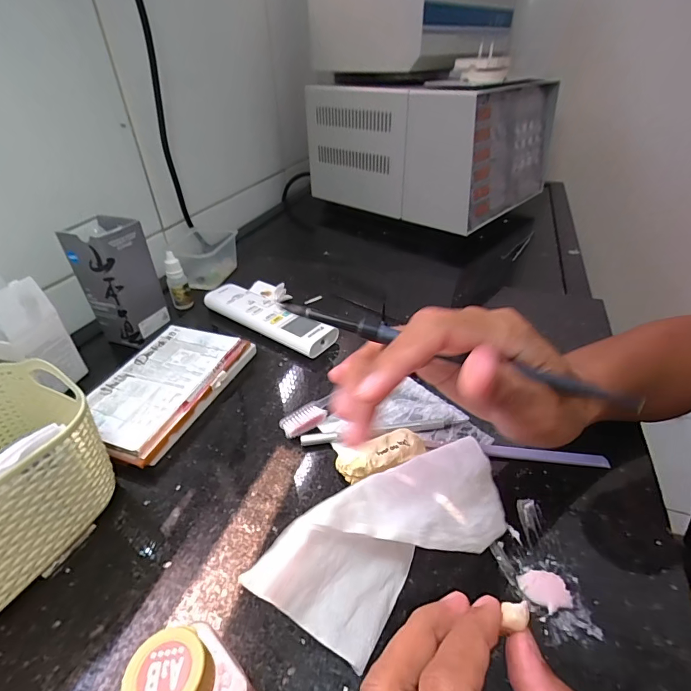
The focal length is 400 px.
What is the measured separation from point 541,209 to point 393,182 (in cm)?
37.2

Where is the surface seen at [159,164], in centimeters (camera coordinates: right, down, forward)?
(-26.0, -25.4, 55.4)

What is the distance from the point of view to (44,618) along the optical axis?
22.2cm

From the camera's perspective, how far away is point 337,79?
2.397 feet

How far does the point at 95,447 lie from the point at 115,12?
49.8cm

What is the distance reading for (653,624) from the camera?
21.1cm

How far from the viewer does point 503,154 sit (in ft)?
2.15

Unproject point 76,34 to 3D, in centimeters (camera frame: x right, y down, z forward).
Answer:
(-31.5, -36.5, 46.4)

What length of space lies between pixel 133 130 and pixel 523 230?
0.69 meters

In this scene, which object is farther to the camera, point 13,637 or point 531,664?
point 13,637

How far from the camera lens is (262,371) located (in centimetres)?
39.5

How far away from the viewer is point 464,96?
56.1 cm

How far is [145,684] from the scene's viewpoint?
0.463 ft

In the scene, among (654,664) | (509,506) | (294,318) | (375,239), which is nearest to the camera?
(654,664)

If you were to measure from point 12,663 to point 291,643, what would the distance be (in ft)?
0.47

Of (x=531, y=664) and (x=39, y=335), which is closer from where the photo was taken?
(x=531, y=664)

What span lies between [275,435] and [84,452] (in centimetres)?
13.2

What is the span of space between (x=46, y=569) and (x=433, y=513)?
0.23 meters

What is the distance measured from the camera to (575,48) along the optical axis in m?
0.64

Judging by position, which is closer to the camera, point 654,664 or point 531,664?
point 531,664

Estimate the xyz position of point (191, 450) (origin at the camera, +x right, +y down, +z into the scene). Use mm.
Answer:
(-122, 83, 315)

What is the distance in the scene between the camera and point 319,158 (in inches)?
30.31

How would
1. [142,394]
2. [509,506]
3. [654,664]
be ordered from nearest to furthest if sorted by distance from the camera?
[654,664] < [509,506] < [142,394]
